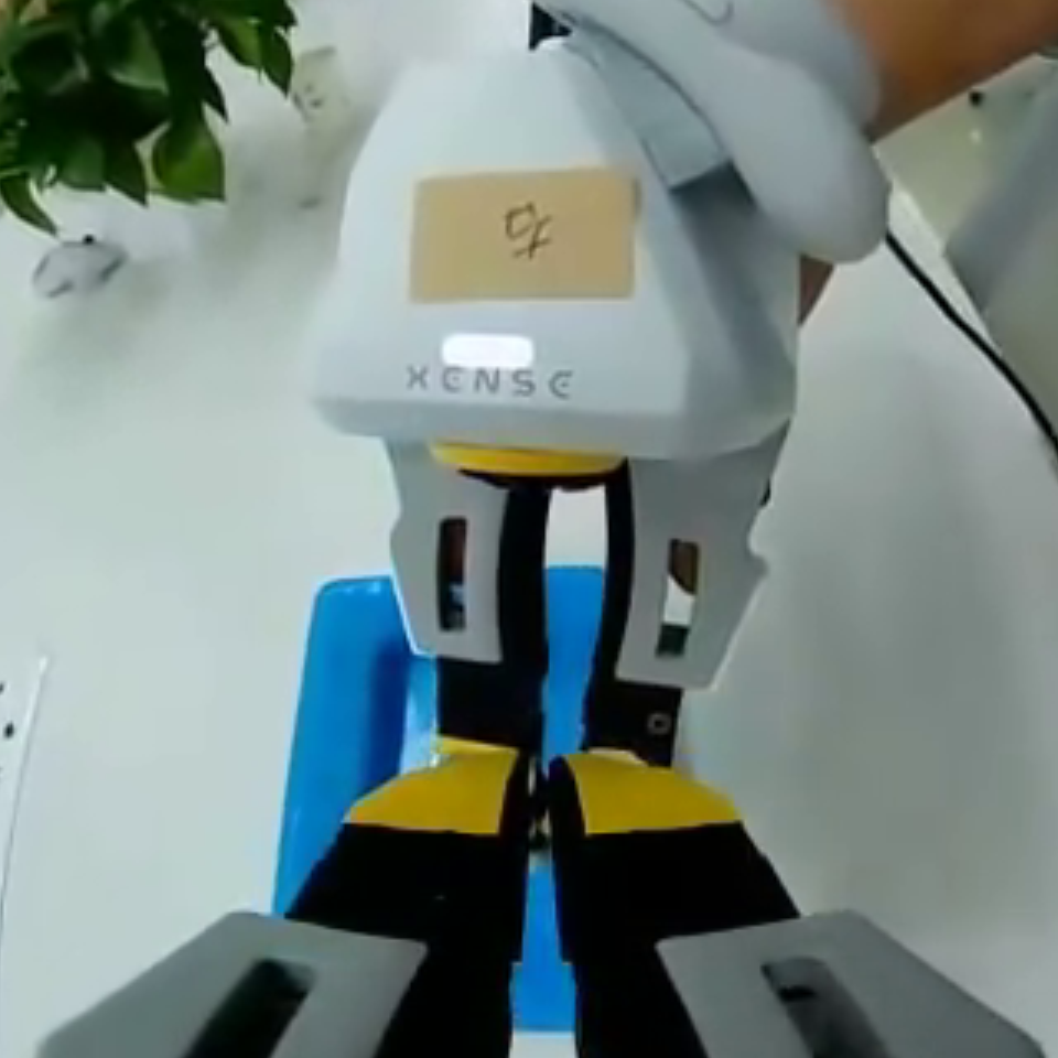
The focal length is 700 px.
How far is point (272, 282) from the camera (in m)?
0.513
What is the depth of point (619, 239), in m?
0.074
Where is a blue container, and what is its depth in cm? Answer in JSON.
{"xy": [365, 715], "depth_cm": 27.8}
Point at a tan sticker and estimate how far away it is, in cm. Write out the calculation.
Pixel: (497, 236)
Endpoints: (414, 234), (633, 234)
Size in the image = 633 - 414 = 219 px
Actual size ≈ 2.5 cm
Distance = focal length × actual size / size in the image = 700 × 2.5 / 219 = 8.0 cm
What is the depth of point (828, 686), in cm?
25.9
